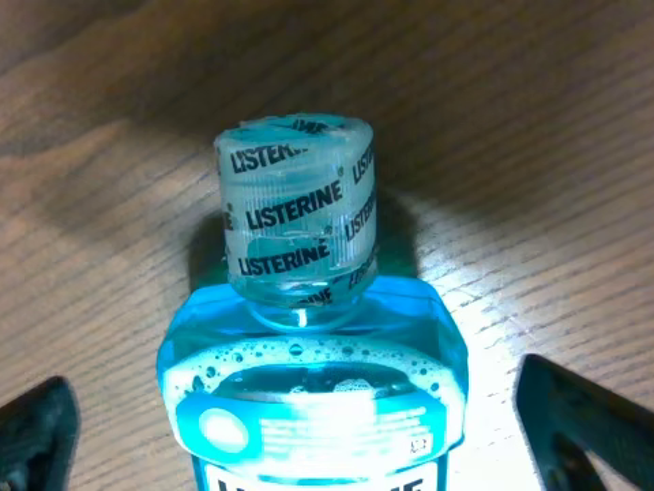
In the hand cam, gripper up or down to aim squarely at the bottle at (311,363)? Up.
